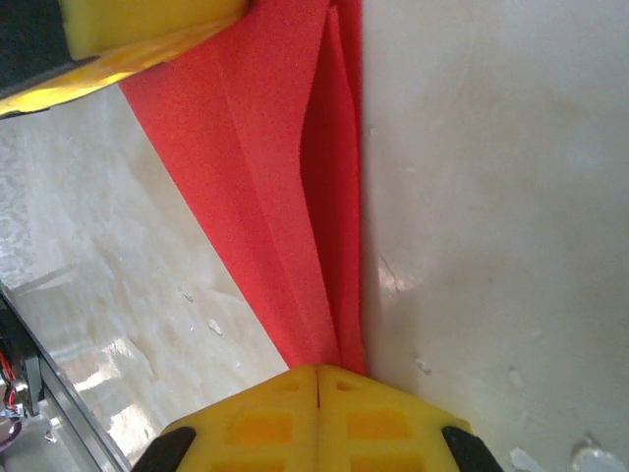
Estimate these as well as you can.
extra depth of pixel (89, 457) over pixel (404, 372) ... 7.2 inches
extra depth of pixel (213, 315) over pixel (568, 88) ... 2.8 inches
extra depth of pixel (93, 448) over pixel (406, 52) ... 7.2 inches
pixel (103, 181) / pixel (568, 88) distance ... 6.5 inches
